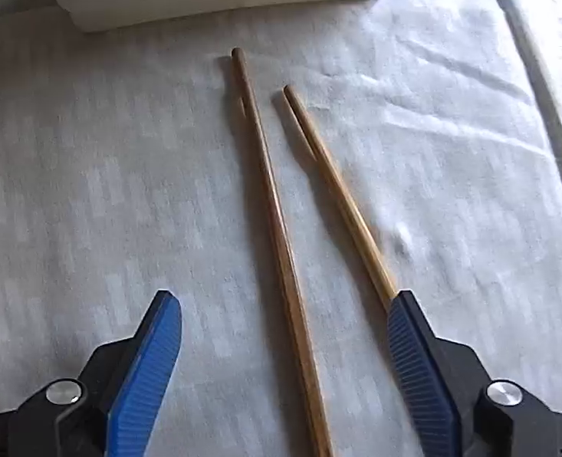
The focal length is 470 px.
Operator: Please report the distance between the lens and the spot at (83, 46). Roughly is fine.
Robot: 153 mm
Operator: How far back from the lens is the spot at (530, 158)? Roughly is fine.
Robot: 175 mm
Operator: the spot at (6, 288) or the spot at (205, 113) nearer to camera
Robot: the spot at (6, 288)
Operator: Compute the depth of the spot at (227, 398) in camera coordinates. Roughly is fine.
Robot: 139 mm
